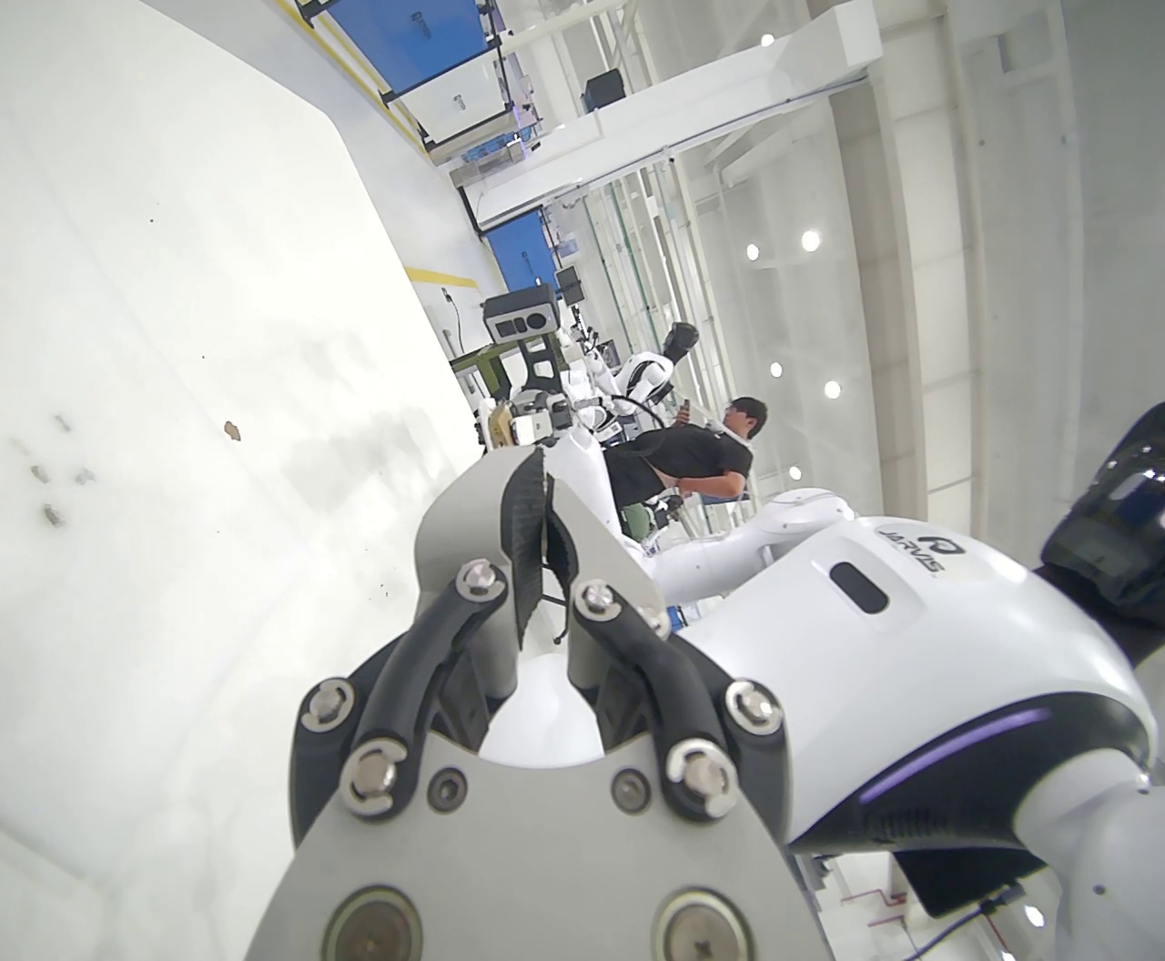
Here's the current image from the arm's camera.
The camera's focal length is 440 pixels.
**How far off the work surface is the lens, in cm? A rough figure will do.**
roughly 23cm

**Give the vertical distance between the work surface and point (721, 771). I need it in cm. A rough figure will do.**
roughly 23cm

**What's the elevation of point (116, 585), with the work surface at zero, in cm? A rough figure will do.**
roughly 0cm

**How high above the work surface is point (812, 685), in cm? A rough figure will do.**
roughly 32cm

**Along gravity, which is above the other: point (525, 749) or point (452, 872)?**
point (452, 872)

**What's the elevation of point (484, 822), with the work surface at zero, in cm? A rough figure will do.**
roughly 20cm

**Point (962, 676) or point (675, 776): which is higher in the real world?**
point (962, 676)

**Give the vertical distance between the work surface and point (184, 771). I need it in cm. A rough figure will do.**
roughly 0cm

